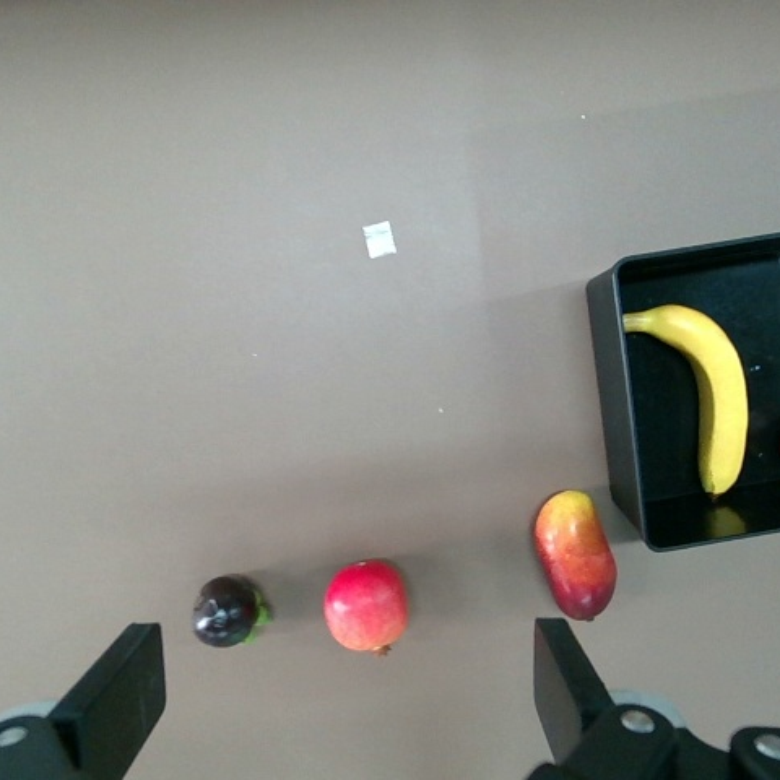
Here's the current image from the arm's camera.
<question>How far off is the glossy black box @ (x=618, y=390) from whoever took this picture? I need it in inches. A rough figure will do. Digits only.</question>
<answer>21</answer>
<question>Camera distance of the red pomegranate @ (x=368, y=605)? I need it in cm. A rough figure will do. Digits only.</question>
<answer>55</answer>
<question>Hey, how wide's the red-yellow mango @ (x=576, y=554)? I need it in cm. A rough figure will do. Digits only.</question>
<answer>6</answer>
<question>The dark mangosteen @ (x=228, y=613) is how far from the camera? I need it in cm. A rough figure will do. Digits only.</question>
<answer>56</answer>
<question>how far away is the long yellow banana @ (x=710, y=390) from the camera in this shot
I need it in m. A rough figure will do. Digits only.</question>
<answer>0.56</answer>
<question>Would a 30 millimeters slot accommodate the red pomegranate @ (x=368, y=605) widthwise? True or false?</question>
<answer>false</answer>
